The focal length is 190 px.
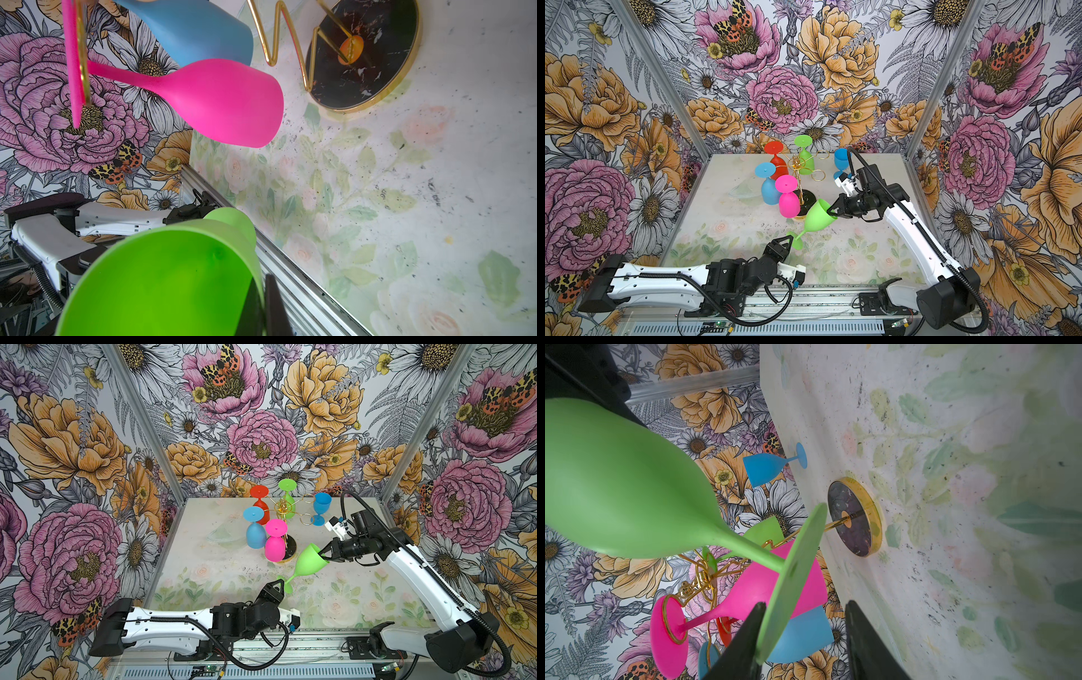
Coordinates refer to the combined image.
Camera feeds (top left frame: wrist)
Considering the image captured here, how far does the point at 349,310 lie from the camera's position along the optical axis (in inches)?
11.97

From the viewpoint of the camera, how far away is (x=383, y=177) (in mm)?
263

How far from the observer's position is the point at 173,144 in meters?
0.727

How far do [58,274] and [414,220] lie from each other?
50.2 centimetres

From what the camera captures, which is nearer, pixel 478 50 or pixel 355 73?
pixel 478 50

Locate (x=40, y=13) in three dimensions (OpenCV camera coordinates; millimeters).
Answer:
(-510, -355, 434)

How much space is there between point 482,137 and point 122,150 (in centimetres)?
82.5

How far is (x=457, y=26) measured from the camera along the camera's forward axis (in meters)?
0.208

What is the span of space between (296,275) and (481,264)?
262 mm

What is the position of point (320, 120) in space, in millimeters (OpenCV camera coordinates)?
(101, -93, 328)

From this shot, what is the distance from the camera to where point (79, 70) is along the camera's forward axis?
0.099m

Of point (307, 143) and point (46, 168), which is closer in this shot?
point (307, 143)

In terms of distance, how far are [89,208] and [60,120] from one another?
0.908 feet

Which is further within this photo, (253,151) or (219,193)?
(219,193)

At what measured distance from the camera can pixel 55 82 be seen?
48.3 centimetres

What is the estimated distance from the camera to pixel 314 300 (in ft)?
1.151

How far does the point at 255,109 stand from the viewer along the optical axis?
0.174 m
